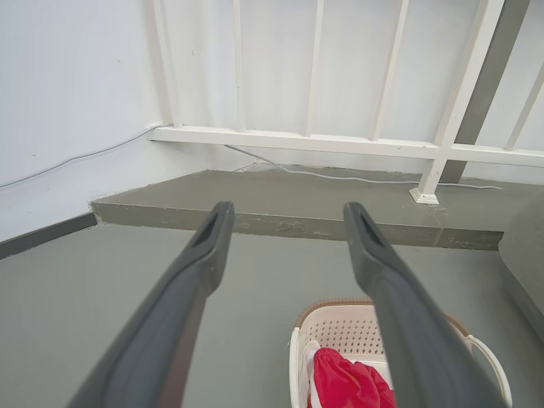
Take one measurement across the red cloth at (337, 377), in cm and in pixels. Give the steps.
Actual size ≈ 10.7 cm
Edge pixels: (313, 377), (382, 377)
Size in the image = 382 - 313 = 69 px
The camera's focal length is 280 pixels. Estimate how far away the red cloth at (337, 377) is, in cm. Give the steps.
Depth = focal length * actual size / size in the image = 280 * 10.7 / 69 = 43.4 cm
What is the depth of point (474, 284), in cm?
69.7
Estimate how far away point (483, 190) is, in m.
0.961
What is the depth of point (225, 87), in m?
0.861
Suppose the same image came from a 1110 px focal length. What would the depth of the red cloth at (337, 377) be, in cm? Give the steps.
Depth = focal length * actual size / size in the image = 1110 * 10.7 / 69 = 172.1 cm
